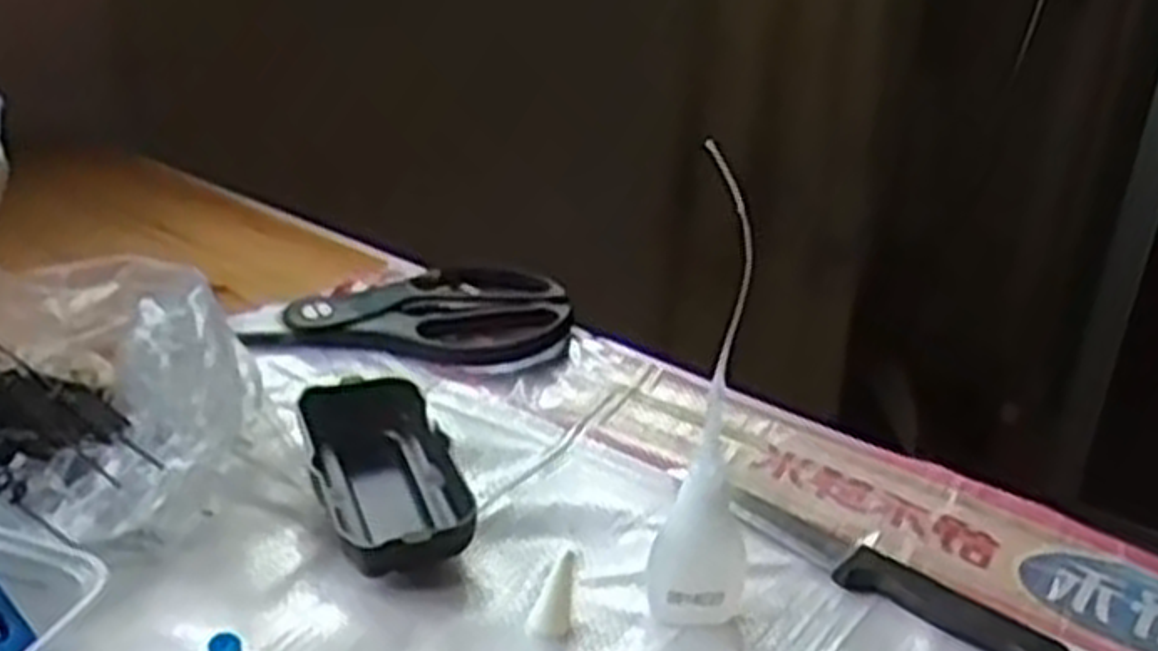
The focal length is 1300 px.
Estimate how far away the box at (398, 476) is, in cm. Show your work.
Edge pixels: (344, 381), (428, 567)
True size ≈ 8.2 cm
Size in pixels = √((428 - 344)² + (567 - 381)²) = 204 px
Distance = focal length · true size / size in pixels = 1300 · 8.2 / 204 = 52.3 cm
